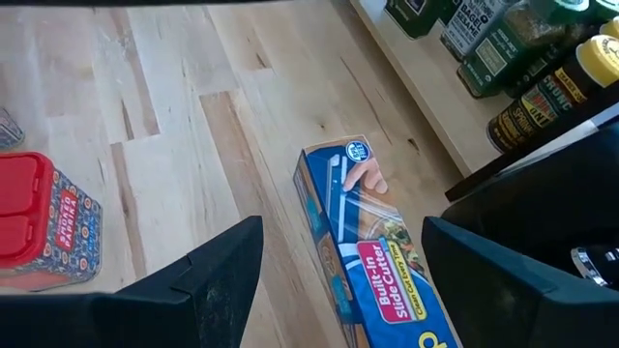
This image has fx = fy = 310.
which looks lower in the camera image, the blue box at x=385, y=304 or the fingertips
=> the blue box at x=385, y=304
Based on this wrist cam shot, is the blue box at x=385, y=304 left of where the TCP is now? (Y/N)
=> N
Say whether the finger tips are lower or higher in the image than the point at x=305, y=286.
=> higher
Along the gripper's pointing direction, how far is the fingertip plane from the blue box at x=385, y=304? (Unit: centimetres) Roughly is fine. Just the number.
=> 7
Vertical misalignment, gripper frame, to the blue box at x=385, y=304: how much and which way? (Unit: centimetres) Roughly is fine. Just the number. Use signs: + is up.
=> -10
